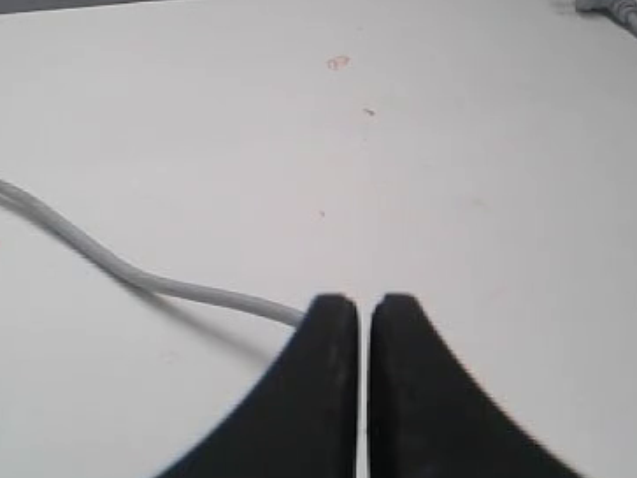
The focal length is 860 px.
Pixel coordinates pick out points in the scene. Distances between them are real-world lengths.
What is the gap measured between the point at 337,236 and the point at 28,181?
0.586ft

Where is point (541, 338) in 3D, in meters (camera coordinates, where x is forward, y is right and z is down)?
(0.358, 0.091, 0.040)

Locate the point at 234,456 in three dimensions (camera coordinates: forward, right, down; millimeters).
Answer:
(77, -7, 19)

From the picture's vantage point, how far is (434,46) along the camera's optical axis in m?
0.562

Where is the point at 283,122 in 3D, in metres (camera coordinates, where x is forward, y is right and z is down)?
(0.504, -0.021, -0.068)

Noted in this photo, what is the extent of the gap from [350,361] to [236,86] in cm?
45.6

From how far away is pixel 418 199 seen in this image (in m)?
0.436

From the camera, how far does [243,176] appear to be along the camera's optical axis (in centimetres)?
46.3

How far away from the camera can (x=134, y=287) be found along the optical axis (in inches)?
15.88

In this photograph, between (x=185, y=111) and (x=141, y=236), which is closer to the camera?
(x=141, y=236)

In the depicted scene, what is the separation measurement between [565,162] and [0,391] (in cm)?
28.9

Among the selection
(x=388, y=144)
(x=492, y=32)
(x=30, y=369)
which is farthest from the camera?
(x=492, y=32)

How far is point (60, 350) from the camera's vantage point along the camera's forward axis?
377mm

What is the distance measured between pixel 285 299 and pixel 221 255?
0.148ft

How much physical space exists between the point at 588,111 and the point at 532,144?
0.049 m

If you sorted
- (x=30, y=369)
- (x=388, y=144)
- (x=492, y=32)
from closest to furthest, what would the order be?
(x=30, y=369) < (x=388, y=144) < (x=492, y=32)

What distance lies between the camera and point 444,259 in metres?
0.400

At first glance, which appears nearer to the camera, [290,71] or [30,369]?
[30,369]

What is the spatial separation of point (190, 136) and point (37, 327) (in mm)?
155

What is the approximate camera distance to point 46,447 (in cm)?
33.9

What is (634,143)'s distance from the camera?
0.458m

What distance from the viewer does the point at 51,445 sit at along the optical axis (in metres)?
0.340

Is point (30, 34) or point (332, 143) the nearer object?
point (332, 143)
